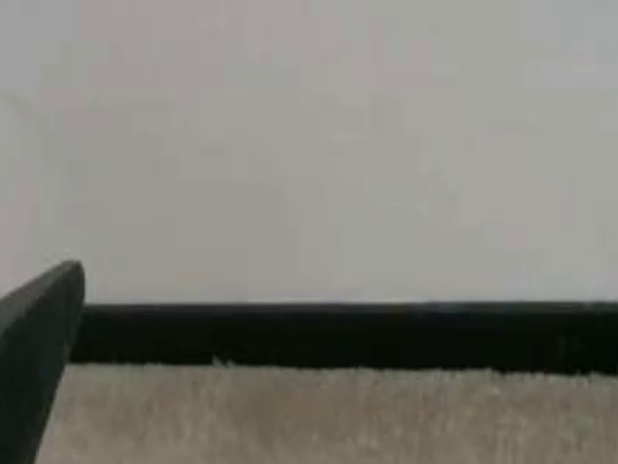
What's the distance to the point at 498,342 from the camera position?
Estimated at 25 in.

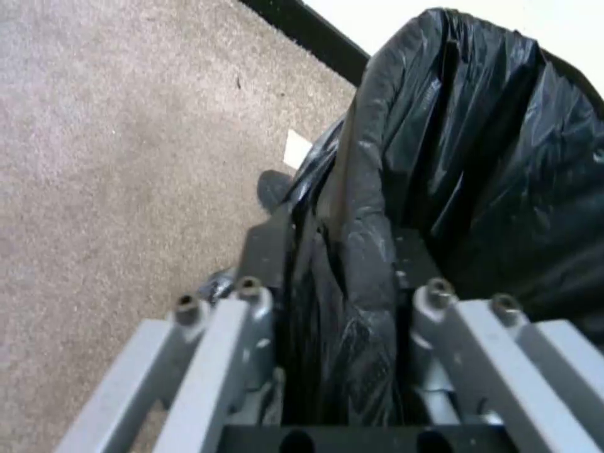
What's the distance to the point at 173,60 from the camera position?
Estimated at 16 in.

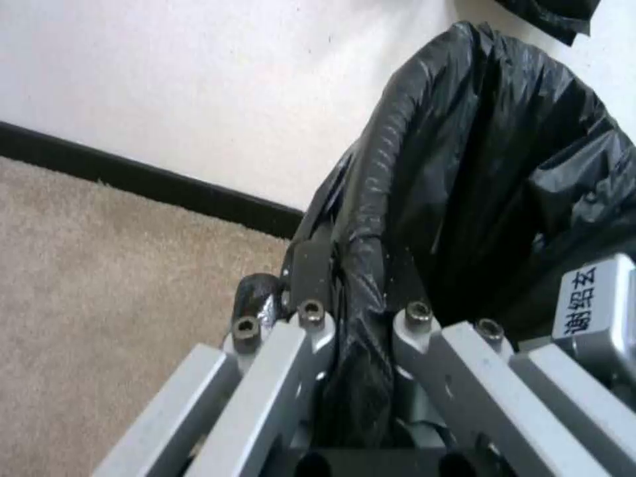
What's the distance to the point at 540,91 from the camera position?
Estimated at 7 in.

